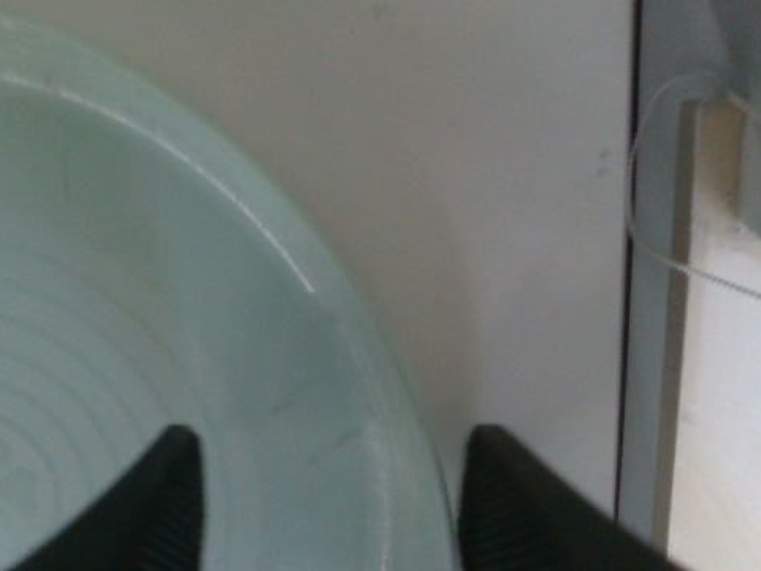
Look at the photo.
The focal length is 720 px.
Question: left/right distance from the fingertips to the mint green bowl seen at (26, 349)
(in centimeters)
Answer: Left 6.6 cm.

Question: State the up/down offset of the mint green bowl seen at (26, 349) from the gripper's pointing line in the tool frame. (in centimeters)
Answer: Up 0.2 cm.

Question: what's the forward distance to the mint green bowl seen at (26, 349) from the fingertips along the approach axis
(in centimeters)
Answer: 4.3 cm.

